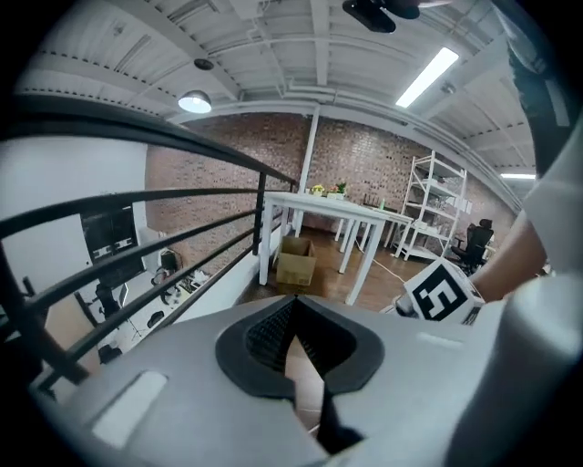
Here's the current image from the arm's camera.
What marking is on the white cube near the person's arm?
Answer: A black and white square marker pattern
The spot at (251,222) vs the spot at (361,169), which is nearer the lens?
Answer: Should be the spot at (361,169).
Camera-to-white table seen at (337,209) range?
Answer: I'd estimate 0.8 m.
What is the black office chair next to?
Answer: A white shelving unit
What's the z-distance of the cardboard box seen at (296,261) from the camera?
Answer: It's about 1.0 m away.
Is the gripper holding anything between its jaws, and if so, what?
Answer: No, nothing is clearly held
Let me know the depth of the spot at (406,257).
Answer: Roughly 2.0 m from the viewpoint.
